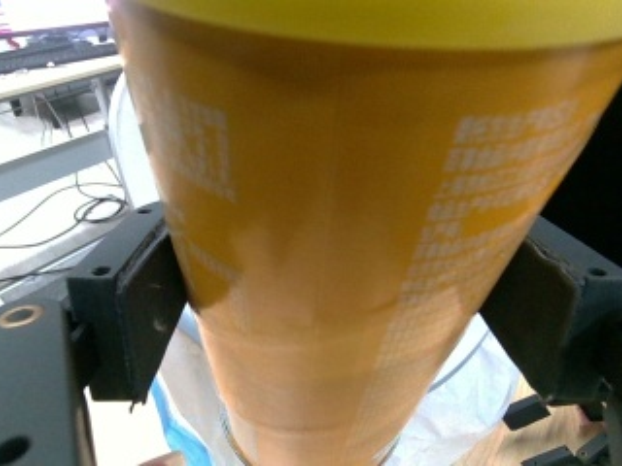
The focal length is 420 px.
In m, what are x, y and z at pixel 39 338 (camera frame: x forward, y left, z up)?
(0.063, 0.042, -0.016)

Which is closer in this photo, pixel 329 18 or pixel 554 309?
pixel 329 18

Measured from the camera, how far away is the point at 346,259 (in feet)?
0.186

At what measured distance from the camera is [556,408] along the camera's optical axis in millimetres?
434

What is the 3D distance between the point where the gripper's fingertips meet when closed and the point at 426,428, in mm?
134

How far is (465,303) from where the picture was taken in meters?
0.073

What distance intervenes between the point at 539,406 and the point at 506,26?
0.432 m

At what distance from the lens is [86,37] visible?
152.5 centimetres

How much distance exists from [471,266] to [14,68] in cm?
163.7

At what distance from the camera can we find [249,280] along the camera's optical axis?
0.064 metres

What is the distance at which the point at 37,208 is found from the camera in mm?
1967

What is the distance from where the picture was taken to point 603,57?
43 millimetres

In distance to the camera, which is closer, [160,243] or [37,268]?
[160,243]

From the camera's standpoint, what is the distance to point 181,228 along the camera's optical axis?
67 mm

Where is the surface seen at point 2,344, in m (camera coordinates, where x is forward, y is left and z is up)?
(0.062, 0.046, -0.017)

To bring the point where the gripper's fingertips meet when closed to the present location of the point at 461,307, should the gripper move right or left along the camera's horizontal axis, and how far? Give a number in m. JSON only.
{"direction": "right", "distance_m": 0.018}

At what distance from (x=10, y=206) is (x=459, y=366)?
2.373 metres

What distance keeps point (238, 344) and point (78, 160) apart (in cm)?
194.7

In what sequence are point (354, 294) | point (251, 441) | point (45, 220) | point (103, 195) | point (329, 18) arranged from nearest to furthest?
point (329, 18) < point (354, 294) < point (251, 441) < point (45, 220) < point (103, 195)

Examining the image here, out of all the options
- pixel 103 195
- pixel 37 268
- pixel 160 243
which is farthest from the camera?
pixel 103 195

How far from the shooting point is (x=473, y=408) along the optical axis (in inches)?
8.37

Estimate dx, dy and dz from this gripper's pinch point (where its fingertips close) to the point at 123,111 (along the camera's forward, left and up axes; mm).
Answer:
(90, 99, 66)

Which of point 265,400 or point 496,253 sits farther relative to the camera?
point 265,400

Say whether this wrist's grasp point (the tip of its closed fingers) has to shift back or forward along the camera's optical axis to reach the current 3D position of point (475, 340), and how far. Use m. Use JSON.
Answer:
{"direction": "forward", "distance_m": 0.090}

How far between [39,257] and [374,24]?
195.4 cm

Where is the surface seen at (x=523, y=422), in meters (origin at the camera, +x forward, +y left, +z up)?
(0.389, -0.195, -0.174)

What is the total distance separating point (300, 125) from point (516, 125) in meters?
0.023
